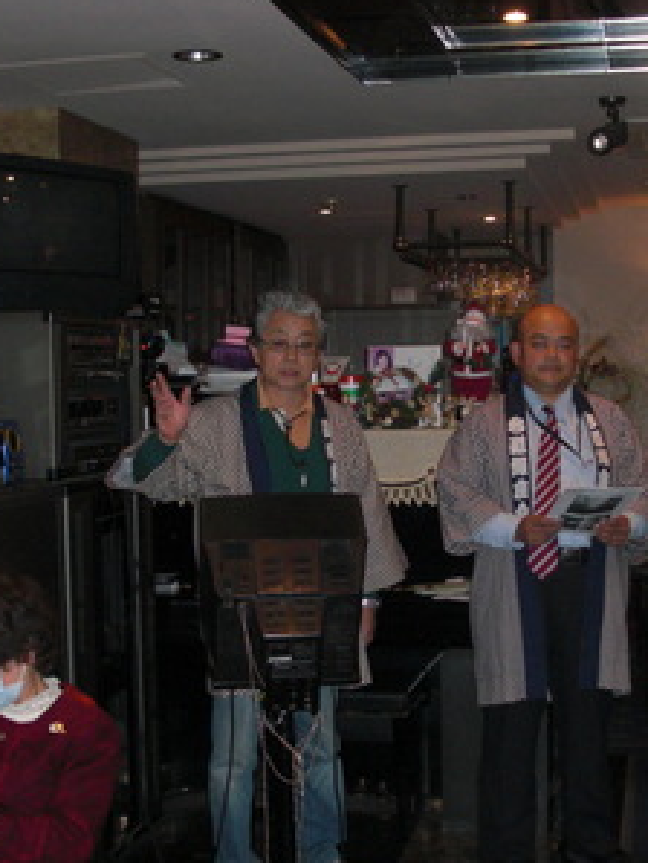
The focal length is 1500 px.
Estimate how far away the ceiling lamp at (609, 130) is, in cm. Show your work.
Opposite edges: (607, 95), (607, 155)
Physical size ≈ 20.4 cm
Size in the image = 155 - 95 = 60 px
Distance = focal length × physical size / size in the image = 1500 × 20.4 / 60 = 510.0 cm
